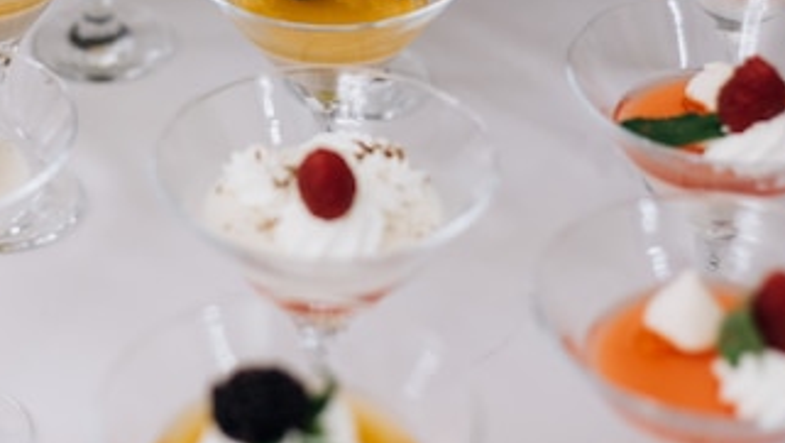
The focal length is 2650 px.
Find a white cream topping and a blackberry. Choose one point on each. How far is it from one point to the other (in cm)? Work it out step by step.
White cream topping: at (309, 236), depth ≈ 78.8 cm
Blackberry: at (260, 405), depth ≈ 71.6 cm
Gap in the image plane ≈ 4.3 cm
Depth gap = 78.8 - 71.6 = 7.2 cm
Total distance = √(gap in the image plane² + depth gap²) = √(4.3² + 7.2²) = 8.4 cm
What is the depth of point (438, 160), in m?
0.829
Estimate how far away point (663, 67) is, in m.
0.899
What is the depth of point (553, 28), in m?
1.031
